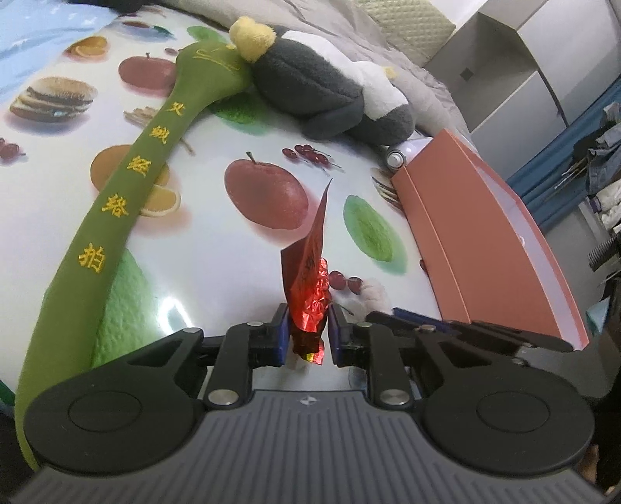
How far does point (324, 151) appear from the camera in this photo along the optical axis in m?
0.369

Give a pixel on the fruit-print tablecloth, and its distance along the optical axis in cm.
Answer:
[217,240], 20.3 cm

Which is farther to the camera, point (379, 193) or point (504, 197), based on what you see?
point (504, 197)

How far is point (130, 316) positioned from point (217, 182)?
0.447 feet

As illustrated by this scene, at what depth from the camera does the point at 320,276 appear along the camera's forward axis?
0.157m

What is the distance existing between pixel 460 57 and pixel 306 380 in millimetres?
2388

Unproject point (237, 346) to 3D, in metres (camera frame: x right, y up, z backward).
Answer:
(-0.023, -0.032, -0.085)

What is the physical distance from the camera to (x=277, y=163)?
29.7 cm

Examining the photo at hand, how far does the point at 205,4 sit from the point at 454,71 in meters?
2.071

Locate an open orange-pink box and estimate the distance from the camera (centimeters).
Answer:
[477,248], 28.2 centimeters

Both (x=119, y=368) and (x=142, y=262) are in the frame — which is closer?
(x=119, y=368)

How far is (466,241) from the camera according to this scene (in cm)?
29.7

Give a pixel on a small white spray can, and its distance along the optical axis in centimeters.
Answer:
[395,157], 41.3 centimeters

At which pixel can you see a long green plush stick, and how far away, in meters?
(128, 202), 0.151 meters

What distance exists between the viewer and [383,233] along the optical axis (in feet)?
1.082

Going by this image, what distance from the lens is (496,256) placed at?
25.9 centimetres

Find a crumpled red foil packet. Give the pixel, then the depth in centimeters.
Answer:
[308, 287], 14.7 centimeters

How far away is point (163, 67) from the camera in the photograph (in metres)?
0.284

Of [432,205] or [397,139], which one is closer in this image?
[432,205]

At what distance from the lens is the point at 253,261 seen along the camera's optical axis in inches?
8.32

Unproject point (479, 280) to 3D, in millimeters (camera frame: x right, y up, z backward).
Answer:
(181, -40, -271)

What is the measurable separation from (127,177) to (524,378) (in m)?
0.214
